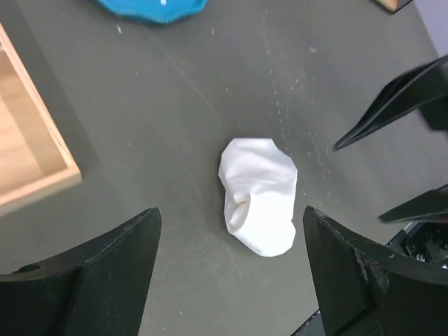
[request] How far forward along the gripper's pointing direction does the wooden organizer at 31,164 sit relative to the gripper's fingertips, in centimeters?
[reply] 9.1 centimeters from the fingertips.
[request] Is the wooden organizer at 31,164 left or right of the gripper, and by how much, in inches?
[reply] It comes to 7.0 inches to the left.
